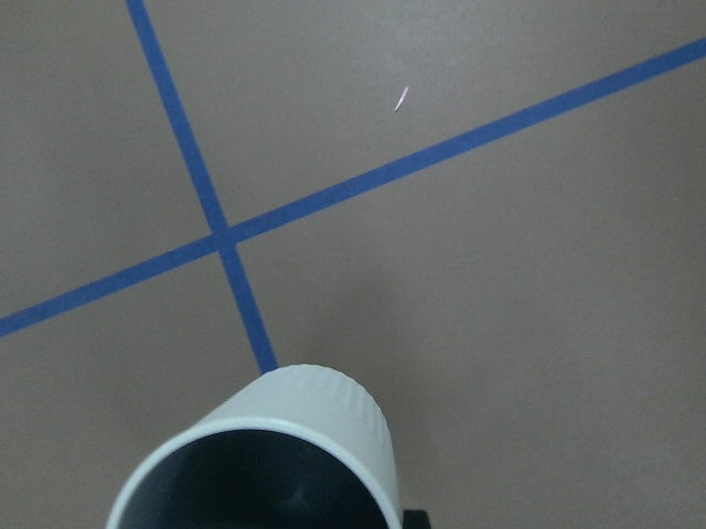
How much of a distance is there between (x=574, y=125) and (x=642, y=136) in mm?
34

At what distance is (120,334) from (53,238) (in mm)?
68

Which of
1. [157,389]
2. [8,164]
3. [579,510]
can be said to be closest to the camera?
[579,510]

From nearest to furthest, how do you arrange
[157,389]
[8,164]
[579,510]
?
[579,510] < [157,389] < [8,164]

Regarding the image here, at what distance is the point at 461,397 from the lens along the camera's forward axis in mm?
252

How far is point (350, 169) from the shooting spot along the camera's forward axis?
0.896 ft

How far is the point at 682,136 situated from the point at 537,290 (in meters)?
0.11

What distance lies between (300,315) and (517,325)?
0.361 ft

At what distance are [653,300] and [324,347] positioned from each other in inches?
6.46

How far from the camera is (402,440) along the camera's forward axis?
25.2cm

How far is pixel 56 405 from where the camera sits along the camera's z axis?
0.886 feet

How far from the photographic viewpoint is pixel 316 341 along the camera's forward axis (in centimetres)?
26.2

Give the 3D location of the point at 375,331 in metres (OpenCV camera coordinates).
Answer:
(0.011, 0.035, 0.260)

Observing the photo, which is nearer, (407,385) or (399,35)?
(407,385)

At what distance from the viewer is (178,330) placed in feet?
0.88

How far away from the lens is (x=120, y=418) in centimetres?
26.6

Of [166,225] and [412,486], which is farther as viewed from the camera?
[166,225]

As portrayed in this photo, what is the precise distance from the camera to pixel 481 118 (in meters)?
0.27

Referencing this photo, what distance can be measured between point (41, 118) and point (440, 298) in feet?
0.82

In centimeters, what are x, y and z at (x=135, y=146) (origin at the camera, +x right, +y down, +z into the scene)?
(-12.3, -6.6, 28.6)

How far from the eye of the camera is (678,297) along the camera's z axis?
0.25 m

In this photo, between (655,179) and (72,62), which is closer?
(655,179)

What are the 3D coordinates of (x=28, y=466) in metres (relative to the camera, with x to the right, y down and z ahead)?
(-0.172, 0.107, 0.267)
